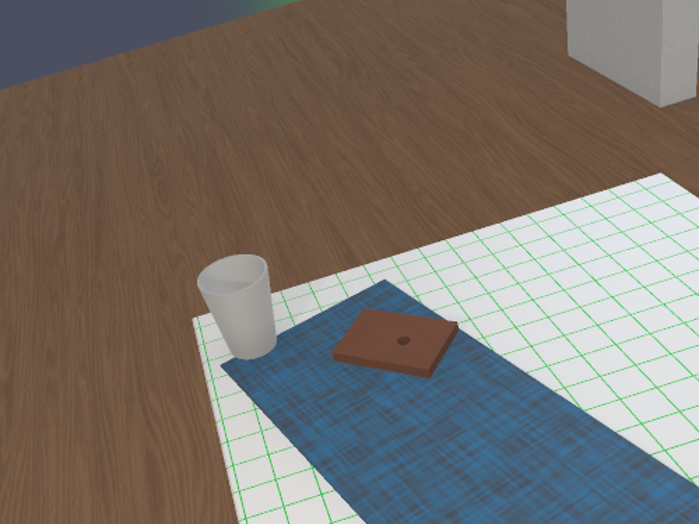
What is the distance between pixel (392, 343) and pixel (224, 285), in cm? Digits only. 18.3
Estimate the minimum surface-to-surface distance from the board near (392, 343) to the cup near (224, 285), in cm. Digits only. 7.0
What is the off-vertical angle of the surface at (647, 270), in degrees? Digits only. 90
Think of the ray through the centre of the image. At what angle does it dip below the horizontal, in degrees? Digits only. 32
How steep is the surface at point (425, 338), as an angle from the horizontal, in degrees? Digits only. 0
